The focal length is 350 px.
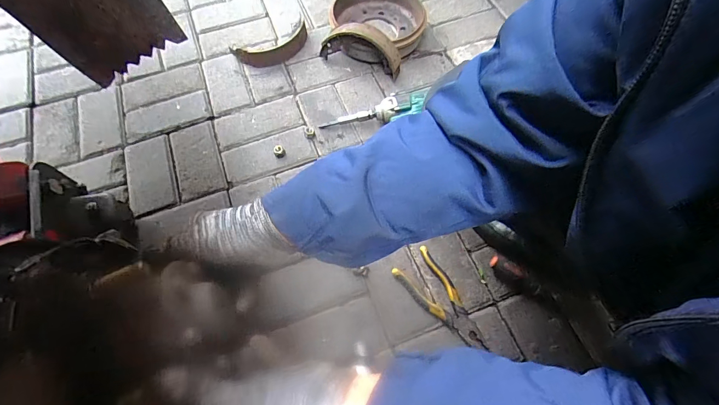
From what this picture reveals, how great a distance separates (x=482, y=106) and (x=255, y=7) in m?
1.01

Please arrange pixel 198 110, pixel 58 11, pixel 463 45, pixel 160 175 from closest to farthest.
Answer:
pixel 58 11 → pixel 160 175 → pixel 198 110 → pixel 463 45

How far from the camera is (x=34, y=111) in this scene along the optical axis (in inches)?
32.71

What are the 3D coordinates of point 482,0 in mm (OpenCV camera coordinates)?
(363, -595, 1030)

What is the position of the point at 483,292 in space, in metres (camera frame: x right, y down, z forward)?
(0.225, 0.164, 0.634)

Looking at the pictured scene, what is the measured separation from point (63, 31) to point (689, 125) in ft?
2.14

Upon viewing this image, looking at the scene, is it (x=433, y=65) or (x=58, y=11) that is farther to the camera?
(x=433, y=65)

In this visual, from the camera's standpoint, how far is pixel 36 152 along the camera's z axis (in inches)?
30.75

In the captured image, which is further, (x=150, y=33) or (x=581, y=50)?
(x=150, y=33)

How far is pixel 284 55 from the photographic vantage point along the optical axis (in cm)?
90.3

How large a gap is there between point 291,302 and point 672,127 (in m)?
0.57

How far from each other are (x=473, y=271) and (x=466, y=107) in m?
0.44

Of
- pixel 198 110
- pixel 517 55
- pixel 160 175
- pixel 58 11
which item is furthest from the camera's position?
pixel 198 110

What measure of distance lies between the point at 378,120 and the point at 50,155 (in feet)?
2.45

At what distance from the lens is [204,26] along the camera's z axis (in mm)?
983

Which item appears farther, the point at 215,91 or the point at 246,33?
the point at 246,33

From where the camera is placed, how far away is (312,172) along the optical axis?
33.3cm

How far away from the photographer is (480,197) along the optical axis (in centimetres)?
29.3

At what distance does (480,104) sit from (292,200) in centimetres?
18.0

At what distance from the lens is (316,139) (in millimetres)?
787

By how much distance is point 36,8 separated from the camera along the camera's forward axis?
42.5 centimetres

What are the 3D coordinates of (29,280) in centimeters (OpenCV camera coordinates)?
(-21.8, 5.2, 23.1)

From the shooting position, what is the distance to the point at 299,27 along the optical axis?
0.90 meters
